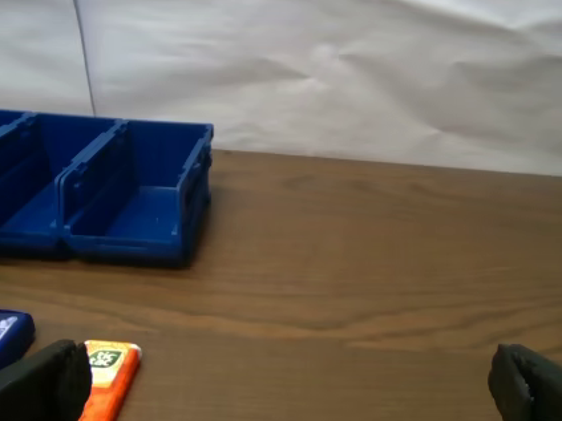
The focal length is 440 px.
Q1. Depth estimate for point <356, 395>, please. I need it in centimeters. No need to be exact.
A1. 28cm

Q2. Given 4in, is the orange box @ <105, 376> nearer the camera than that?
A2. no

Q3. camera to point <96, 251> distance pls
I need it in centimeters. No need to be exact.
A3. 37cm

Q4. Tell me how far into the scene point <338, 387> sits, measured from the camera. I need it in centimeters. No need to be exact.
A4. 29cm

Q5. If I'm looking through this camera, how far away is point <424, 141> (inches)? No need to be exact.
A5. 23in

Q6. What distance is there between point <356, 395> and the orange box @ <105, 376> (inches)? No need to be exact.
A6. 6in

